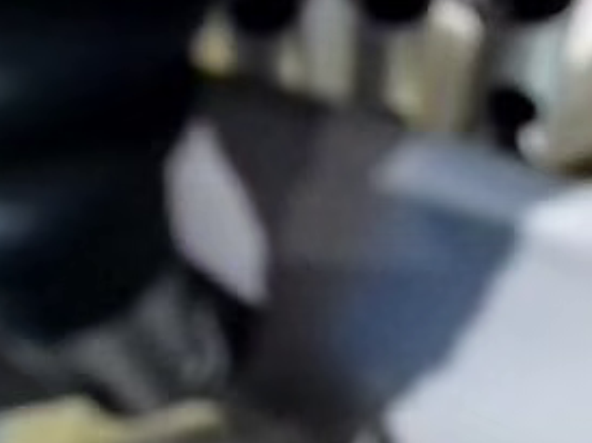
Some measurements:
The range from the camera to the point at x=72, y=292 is 0.078 m.
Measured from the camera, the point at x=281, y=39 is 0.131 m away.
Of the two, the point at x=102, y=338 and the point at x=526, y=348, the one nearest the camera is the point at x=102, y=338.
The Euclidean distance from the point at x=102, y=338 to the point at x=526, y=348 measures 0.089 m.
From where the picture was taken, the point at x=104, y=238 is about 0.075 m away.
